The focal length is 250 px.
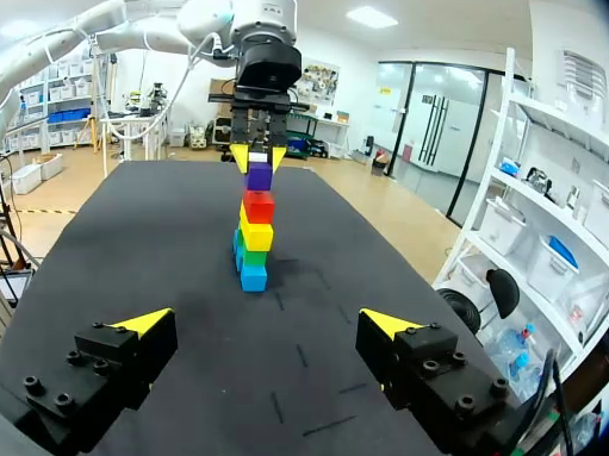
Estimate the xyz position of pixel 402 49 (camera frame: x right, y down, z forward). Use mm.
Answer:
(1967, -3342, 3631)

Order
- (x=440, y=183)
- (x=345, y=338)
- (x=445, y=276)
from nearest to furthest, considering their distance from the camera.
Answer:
(x=345, y=338), (x=445, y=276), (x=440, y=183)

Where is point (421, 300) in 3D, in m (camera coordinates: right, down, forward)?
(0.204, 0.124, 0.390)

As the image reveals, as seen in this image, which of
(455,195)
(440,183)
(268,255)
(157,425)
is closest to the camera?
(157,425)

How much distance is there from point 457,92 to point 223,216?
4041mm

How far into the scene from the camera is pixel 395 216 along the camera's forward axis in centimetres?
279.1

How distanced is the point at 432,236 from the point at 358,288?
8.312 feet

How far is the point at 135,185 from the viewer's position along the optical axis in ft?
1.721

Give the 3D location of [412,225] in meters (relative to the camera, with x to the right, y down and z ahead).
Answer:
(1.230, -0.024, 2.670)

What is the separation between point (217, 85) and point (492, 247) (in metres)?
4.038

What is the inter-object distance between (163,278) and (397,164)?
459.4 cm

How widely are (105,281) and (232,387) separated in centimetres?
22.7

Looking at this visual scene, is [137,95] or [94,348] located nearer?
[94,348]

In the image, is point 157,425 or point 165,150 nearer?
point 157,425

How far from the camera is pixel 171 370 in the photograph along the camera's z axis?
0.198 meters

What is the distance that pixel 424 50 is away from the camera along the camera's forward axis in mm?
3195

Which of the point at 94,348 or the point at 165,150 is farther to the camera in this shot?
the point at 165,150

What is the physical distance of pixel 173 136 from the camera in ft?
11.506

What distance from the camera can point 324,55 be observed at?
12.616 ft

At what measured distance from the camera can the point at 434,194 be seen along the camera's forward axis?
140.60 inches

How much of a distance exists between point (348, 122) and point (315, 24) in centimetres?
206.9

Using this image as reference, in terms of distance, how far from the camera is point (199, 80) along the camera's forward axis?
3.324 meters

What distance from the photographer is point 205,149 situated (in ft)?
11.988
